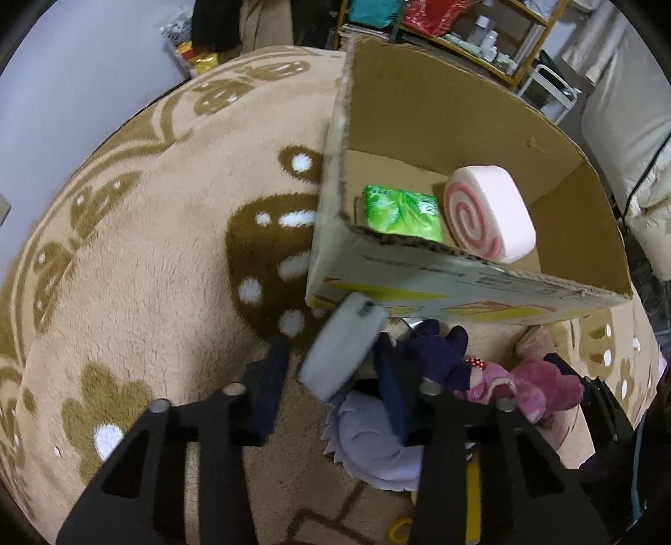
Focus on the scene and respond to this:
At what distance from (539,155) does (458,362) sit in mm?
200

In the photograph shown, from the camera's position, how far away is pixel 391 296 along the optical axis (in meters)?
0.113

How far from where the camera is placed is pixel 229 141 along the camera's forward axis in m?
0.196

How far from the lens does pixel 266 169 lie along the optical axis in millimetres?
191

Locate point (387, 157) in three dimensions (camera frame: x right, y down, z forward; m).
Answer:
(0.050, -0.104, 0.212)

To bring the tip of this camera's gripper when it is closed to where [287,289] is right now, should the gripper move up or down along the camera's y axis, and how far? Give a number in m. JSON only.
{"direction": "up", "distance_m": 0.024}

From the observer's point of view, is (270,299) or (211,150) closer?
(270,299)

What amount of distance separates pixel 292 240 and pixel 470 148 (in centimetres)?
16.9

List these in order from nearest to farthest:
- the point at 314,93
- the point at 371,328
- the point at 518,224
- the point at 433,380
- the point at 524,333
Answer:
the point at 371,328 → the point at 433,380 → the point at 518,224 → the point at 524,333 → the point at 314,93

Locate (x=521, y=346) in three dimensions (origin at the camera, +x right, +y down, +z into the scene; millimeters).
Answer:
(162, 63, 171)

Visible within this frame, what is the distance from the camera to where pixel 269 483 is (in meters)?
0.119

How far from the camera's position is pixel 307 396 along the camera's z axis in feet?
0.481

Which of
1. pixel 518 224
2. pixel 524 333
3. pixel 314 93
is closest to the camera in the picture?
pixel 518 224

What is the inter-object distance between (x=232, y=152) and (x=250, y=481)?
0.248 meters

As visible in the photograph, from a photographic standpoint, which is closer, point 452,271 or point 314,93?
point 452,271

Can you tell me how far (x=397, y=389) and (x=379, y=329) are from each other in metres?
0.032

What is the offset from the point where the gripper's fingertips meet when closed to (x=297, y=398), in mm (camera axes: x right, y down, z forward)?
(-21, 41, 15)

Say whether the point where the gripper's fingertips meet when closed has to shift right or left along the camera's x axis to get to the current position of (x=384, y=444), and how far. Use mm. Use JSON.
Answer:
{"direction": "right", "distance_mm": 25}

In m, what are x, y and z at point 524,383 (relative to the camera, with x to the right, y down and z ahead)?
(0.125, 0.071, 0.122)

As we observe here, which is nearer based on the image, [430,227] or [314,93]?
[430,227]

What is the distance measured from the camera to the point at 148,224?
0.160 metres

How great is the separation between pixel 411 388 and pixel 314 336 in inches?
3.63

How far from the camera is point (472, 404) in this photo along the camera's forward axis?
69 mm

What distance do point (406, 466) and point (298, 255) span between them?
142 millimetres

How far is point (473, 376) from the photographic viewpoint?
4.81 inches

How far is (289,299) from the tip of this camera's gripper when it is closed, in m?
0.046

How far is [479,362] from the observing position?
0.140 metres
